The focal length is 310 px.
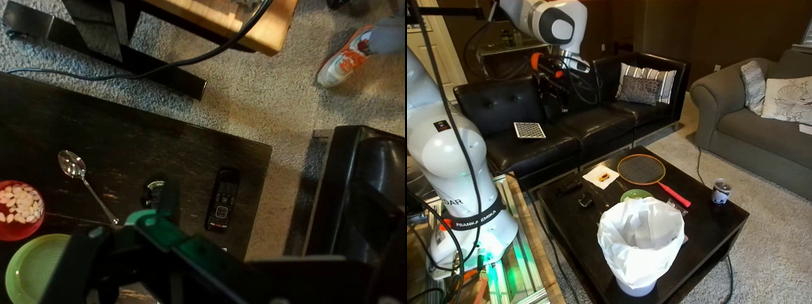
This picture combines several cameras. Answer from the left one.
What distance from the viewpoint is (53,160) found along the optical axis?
663 millimetres

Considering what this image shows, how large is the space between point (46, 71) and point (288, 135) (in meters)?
0.880

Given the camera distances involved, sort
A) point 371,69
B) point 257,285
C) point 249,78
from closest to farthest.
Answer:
point 257,285 → point 249,78 → point 371,69

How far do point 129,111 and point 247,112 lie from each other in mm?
580

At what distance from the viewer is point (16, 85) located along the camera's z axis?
0.643 meters

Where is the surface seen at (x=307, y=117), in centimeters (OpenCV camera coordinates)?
(41.0, -13.5, 120.8)

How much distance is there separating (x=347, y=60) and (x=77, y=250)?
4.109 ft

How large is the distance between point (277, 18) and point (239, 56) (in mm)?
705

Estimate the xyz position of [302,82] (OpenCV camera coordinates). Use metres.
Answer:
(0.390, -0.272, 1.203)

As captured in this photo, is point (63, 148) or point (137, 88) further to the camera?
point (137, 88)

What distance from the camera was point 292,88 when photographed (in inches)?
47.04

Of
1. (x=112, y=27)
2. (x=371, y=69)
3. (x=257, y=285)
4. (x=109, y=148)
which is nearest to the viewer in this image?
(x=257, y=285)

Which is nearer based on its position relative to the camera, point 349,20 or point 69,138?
point 69,138

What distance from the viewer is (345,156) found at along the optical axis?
3.190 feet

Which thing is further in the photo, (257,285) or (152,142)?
(152,142)

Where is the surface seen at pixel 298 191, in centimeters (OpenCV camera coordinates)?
(37.4, 15.4, 120.0)

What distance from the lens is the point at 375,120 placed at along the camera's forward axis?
127.3cm

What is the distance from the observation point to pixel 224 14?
1.473 ft

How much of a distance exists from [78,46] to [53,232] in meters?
0.610

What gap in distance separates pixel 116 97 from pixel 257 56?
1.770 ft

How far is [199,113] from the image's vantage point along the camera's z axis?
112.5 cm

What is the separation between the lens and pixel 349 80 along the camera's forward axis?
1245 mm

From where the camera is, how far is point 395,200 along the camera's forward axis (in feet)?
2.740
